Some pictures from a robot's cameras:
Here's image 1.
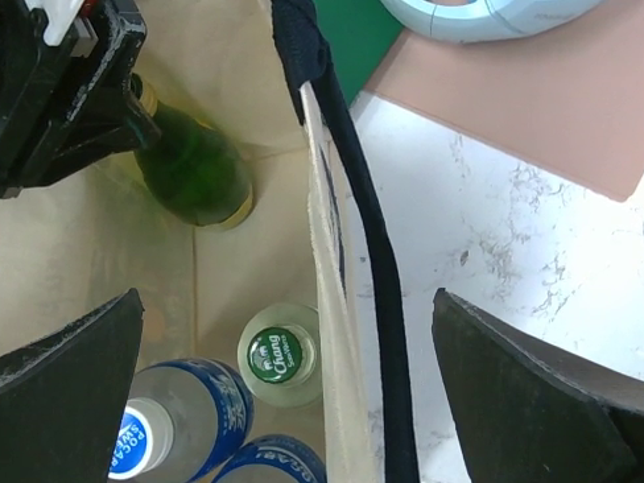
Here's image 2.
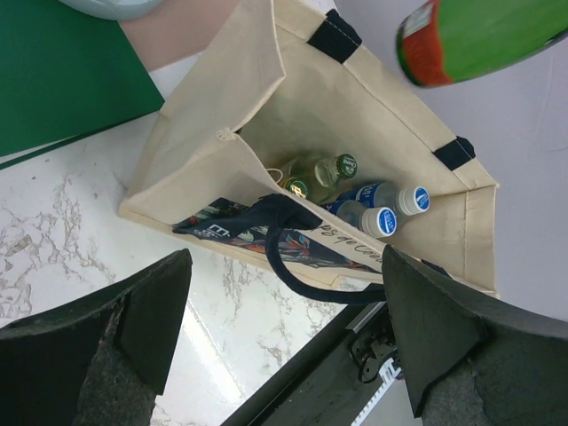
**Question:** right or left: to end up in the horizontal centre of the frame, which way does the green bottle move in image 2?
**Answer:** left

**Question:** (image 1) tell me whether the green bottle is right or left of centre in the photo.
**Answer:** left

